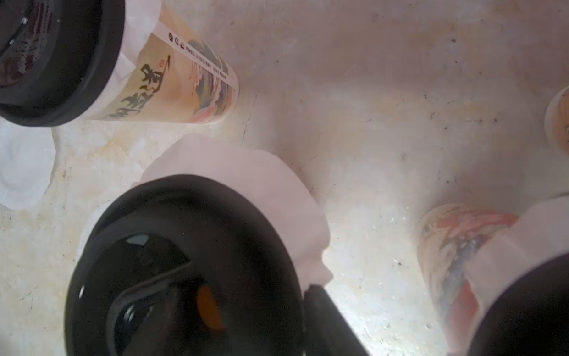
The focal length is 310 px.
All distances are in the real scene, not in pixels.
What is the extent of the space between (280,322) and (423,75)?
0.22 meters

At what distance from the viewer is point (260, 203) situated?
10.2 centimetres

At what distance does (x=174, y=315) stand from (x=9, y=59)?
4.49 inches

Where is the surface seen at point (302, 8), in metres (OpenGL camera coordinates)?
(0.015, 0.141, -0.265)

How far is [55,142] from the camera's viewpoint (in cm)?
32.6

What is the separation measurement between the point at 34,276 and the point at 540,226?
1.476 ft

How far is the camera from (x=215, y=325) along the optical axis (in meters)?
0.10

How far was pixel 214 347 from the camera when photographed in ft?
0.31

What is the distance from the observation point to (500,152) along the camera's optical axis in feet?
0.81

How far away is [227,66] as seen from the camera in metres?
0.26

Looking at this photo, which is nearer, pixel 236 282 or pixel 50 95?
pixel 236 282

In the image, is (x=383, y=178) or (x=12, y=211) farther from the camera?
(x=12, y=211)

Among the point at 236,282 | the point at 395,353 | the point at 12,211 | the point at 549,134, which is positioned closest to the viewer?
the point at 236,282

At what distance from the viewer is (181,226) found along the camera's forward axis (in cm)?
8.9

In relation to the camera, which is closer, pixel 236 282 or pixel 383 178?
pixel 236 282

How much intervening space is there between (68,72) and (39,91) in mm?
15

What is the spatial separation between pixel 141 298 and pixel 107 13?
9.8cm

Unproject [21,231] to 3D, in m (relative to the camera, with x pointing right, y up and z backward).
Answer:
(-0.320, -0.062, -0.342)

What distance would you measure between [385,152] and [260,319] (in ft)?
0.65

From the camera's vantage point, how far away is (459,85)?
24.7 cm

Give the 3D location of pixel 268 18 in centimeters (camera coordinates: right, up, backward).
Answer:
(-1.5, 13.7, -27.0)

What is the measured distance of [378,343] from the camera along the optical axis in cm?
27.1

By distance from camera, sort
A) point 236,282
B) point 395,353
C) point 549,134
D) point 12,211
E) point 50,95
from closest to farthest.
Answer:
point 236,282
point 50,95
point 549,134
point 395,353
point 12,211
